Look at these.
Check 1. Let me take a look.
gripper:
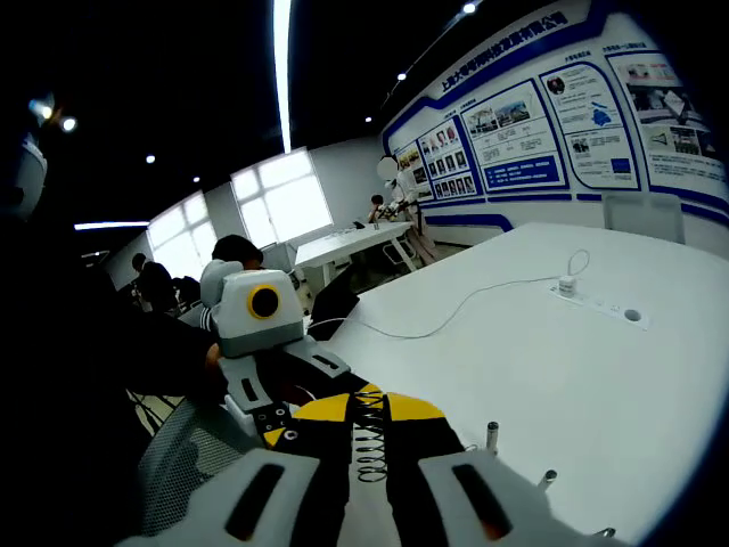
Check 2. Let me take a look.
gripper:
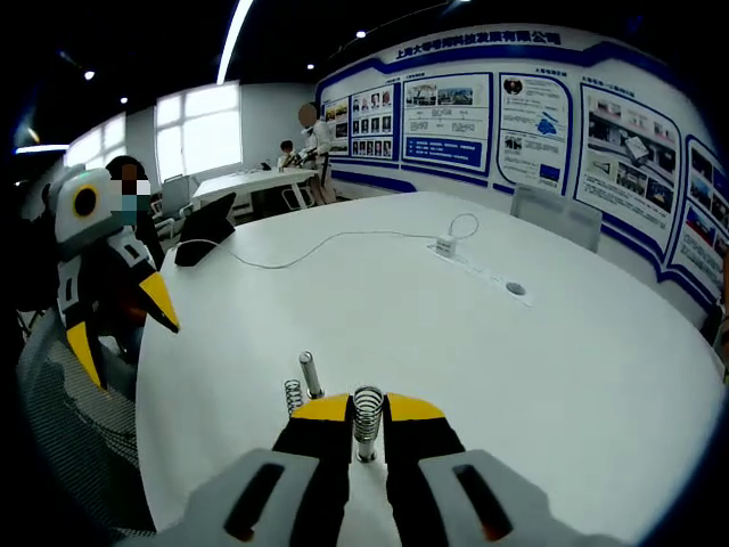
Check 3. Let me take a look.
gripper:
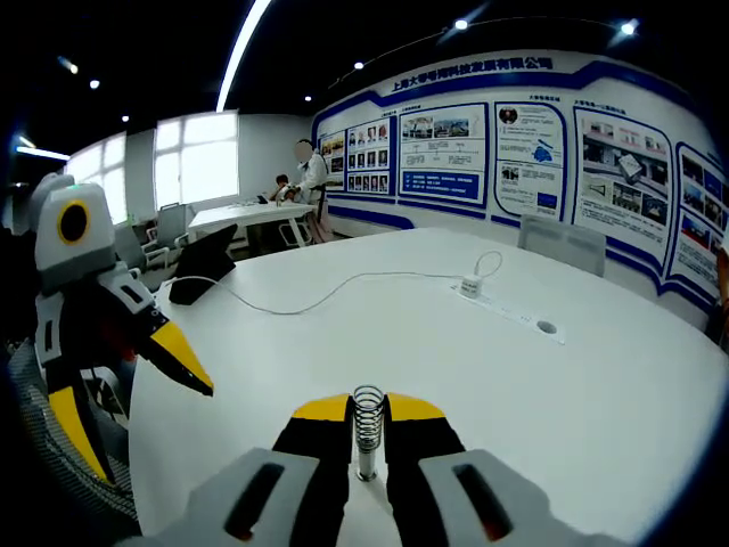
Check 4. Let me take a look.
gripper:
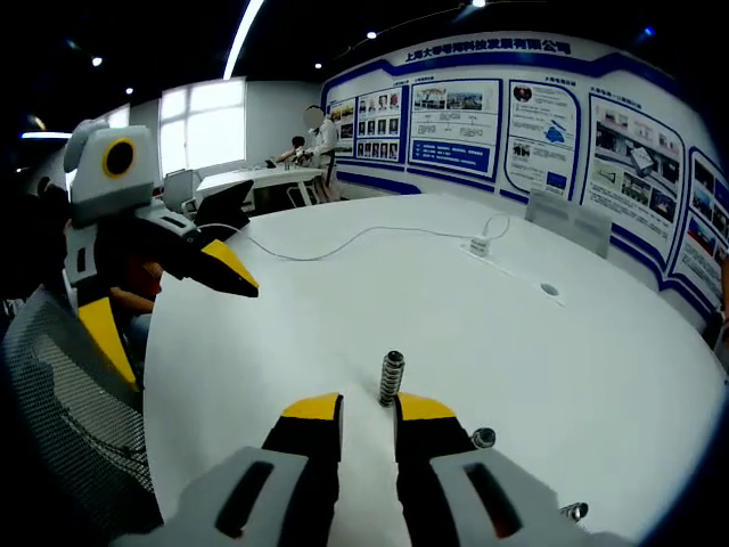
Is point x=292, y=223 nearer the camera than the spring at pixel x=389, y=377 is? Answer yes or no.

no

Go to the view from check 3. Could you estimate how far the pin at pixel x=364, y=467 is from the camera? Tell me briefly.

Estimated at 0.14 meters.

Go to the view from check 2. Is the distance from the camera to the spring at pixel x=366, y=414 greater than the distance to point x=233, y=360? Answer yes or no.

no

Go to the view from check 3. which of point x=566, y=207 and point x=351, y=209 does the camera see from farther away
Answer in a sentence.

Point x=351, y=209 is further away.

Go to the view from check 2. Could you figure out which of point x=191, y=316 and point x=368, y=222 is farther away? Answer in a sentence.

I'd go with point x=368, y=222.

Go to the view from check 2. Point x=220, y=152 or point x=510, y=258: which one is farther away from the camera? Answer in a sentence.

Point x=220, y=152 is more distant.

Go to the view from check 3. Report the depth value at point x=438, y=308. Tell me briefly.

0.40 meters or so.

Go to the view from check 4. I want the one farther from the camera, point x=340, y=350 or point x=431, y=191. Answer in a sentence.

Point x=431, y=191 is further away.

